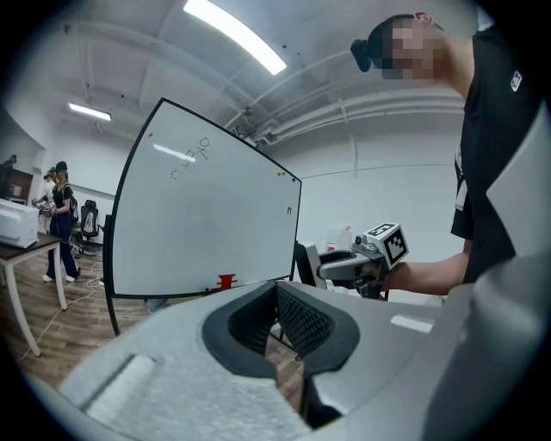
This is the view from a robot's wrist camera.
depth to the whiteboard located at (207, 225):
58.9 centimetres
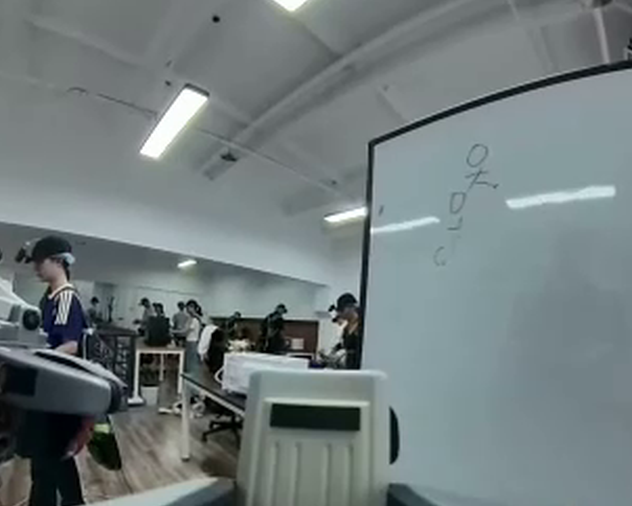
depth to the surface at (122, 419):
303.0 centimetres
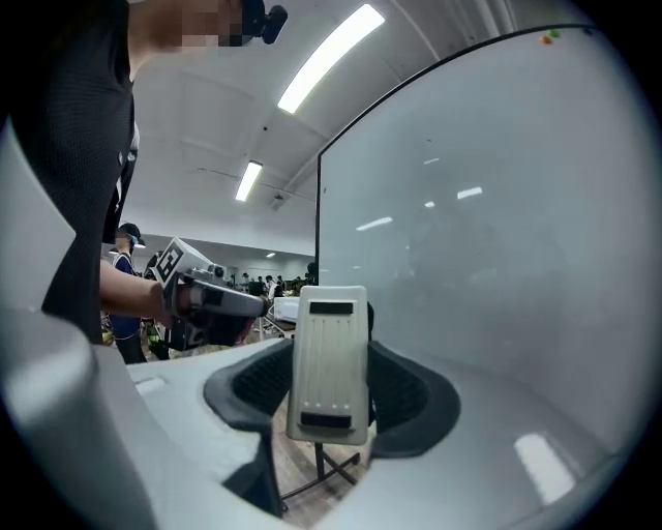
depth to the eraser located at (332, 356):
9.2 centimetres
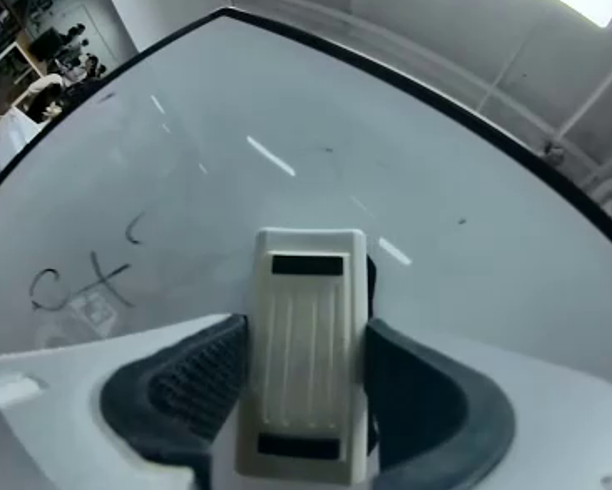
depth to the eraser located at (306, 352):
10.2 centimetres
